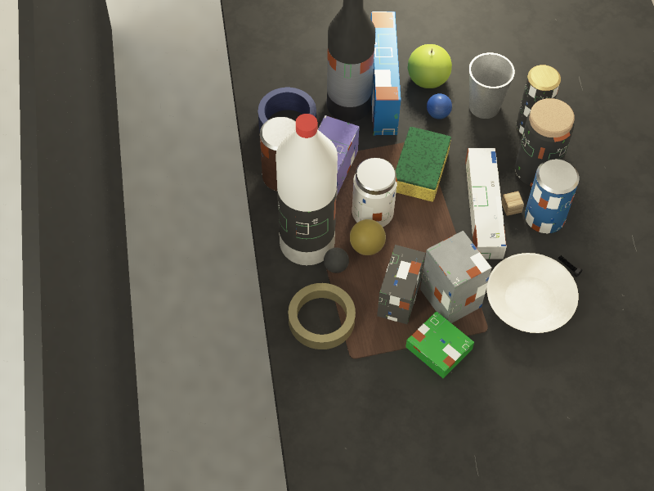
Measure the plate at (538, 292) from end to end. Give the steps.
Actual size ≈ 13.8 cm
Endpoints: (487, 292), (577, 292)
Size in the image = 577 - 487 = 90 px
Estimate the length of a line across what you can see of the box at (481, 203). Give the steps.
Actual size ≈ 5.0 cm
Endpoints: (469, 205), (500, 201)
Size in the image = √((500 - 469)² + (205 - 201)²) = 31 px
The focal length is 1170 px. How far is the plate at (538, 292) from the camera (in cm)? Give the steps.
Distance = focal length × actual size / size in the image = 1170 × 13.8 / 90 = 179.4 cm
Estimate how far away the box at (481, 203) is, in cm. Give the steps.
Distance = focal length × actual size / size in the image = 1170 × 5.0 / 31 = 188.7 cm
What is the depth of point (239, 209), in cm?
264.1
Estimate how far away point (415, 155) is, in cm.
190.7
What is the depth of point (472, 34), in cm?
210.1
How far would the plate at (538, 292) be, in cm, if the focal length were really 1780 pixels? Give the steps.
Distance = focal length × actual size / size in the image = 1780 × 13.8 / 90 = 272.9 cm
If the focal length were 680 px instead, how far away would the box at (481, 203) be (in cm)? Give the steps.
Distance = focal length × actual size / size in the image = 680 × 5.0 / 31 = 109.7 cm
